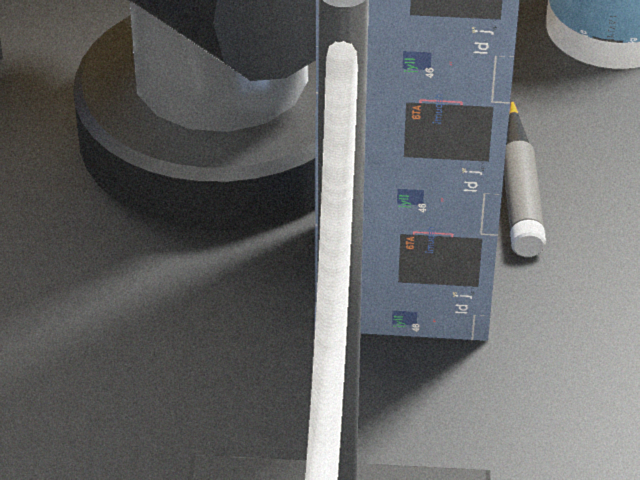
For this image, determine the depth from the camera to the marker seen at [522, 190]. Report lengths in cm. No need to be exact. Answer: 83
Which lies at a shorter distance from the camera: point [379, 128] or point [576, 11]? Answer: point [379, 128]
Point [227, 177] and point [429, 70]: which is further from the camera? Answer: point [227, 177]
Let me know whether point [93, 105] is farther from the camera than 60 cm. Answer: yes
